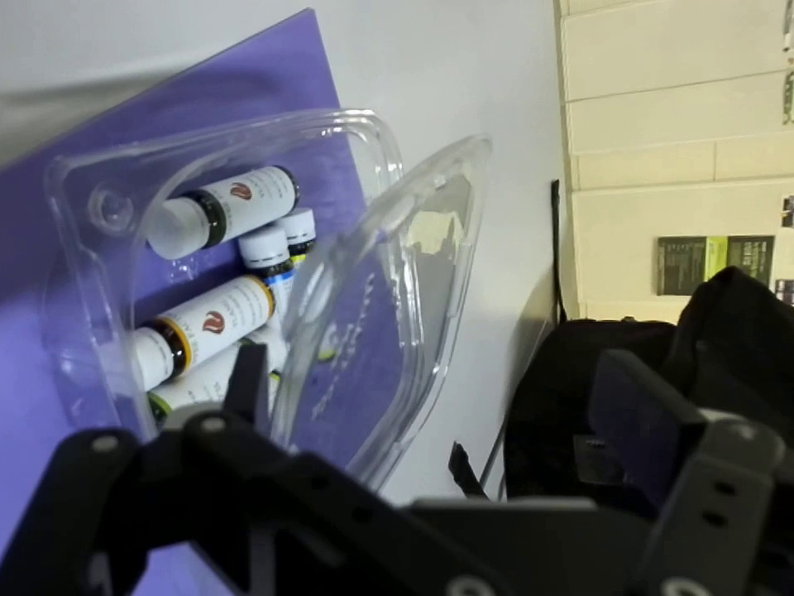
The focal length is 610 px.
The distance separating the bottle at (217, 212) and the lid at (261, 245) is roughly 1.5in.
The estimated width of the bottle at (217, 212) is 0.9in.
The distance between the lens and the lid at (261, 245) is 10.6in.
